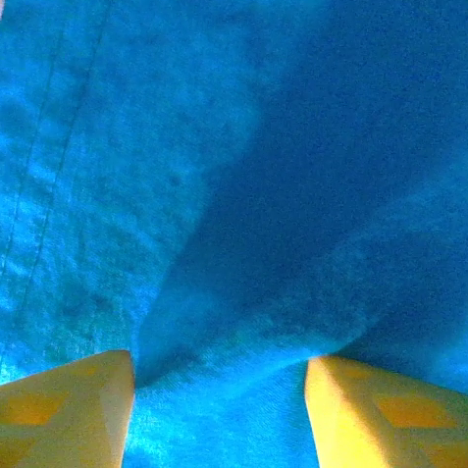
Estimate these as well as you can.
From the tips of the fingers, how far forward along the approach axis is the teal t-shirt at (195, 144)? A rough figure will do. Reply in plain English. Answer: 12 millimetres.
need to line up on the teal t-shirt at (195, 144), how much each way
A rough figure will do. Reply in plain English. Answer: Correction is 5 millimetres to the left and 53 millimetres up.
